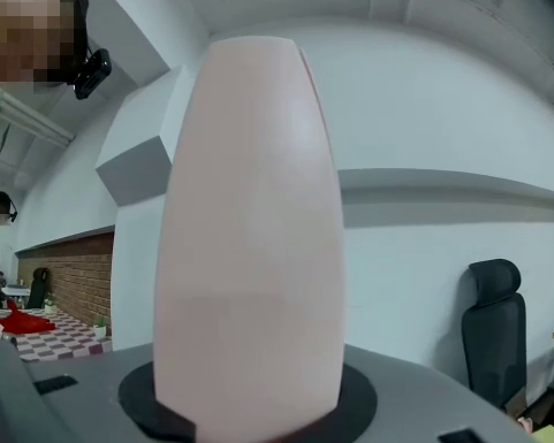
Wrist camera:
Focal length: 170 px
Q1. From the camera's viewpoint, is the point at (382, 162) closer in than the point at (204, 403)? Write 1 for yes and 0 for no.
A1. 0

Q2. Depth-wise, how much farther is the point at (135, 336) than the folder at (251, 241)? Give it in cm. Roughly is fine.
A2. Approximately 39 cm.

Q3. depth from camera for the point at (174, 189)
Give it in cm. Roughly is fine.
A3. Estimated at 5 cm.

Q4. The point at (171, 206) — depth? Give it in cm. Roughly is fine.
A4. Around 5 cm.

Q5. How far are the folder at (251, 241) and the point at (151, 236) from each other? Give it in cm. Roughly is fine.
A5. Somewhere around 68 cm.

